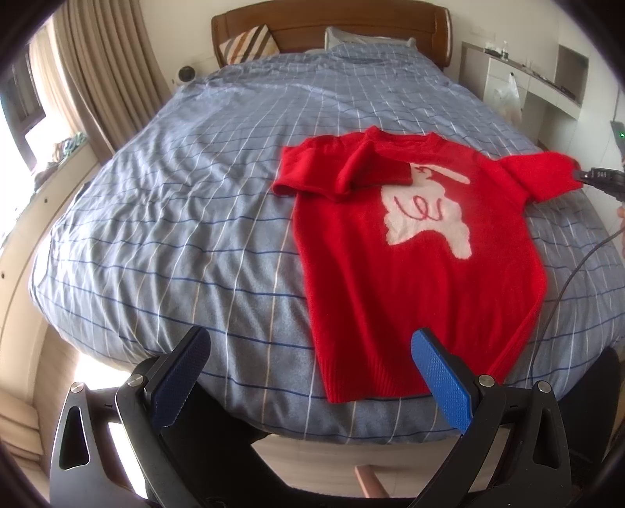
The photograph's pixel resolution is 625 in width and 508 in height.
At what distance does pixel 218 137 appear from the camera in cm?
49.6

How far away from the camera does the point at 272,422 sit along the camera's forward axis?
0.219 metres

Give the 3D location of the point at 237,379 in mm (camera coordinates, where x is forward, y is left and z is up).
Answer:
(226, 76, -127)

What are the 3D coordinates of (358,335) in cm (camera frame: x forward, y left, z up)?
(21.6, -4.6, -7.1)

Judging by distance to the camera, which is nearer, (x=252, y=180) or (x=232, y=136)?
(x=252, y=180)

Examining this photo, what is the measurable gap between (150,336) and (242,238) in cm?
17.7

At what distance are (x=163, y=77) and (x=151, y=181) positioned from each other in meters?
2.206

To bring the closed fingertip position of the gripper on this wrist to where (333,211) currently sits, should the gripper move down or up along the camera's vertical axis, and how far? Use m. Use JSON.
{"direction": "up", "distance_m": 0.096}

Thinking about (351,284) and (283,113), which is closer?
(351,284)

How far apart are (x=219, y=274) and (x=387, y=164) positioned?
0.294 metres

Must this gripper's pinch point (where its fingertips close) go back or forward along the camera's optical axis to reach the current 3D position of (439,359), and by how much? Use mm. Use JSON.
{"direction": "back", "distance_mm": 50}

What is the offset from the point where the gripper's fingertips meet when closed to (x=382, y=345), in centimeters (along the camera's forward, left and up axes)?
(8.0, -6.9, -4.6)

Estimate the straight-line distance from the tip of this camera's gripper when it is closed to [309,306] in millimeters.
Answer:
95

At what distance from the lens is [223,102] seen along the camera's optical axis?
72.3 cm

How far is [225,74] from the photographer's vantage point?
95.3 cm

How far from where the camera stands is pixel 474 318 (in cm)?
20.7

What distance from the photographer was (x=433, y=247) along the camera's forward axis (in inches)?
9.84

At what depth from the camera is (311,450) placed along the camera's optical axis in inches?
22.22

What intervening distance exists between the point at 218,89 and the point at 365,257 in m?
1.075

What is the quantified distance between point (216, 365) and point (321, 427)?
0.133 metres

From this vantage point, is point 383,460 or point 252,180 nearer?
point 252,180

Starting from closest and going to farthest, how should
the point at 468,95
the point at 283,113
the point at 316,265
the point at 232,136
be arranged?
the point at 316,265 → the point at 232,136 → the point at 283,113 → the point at 468,95

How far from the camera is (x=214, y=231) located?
316 mm

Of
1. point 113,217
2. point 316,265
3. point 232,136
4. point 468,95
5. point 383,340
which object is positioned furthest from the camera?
point 468,95

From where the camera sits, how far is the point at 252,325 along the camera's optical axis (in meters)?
0.244

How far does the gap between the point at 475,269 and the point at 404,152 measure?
0.253m

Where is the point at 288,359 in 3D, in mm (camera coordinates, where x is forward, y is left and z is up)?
(232, 22, -102)
